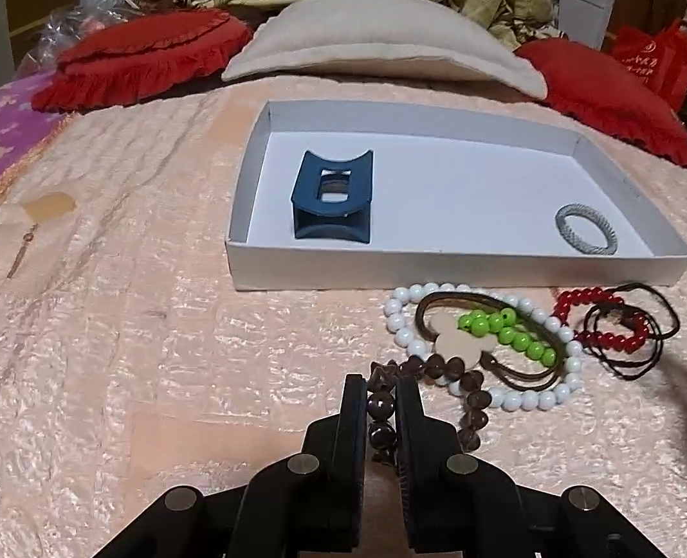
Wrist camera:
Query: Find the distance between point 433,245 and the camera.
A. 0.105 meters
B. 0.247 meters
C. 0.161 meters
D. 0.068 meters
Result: B.
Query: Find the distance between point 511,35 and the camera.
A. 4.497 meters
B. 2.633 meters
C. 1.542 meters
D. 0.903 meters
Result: D.
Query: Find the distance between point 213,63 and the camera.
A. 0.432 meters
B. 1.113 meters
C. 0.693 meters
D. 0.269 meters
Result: A.
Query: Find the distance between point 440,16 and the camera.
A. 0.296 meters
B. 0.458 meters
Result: B.
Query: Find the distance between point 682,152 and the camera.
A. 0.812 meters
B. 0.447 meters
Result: B.
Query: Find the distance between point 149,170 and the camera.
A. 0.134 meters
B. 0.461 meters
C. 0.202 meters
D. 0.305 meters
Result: D.
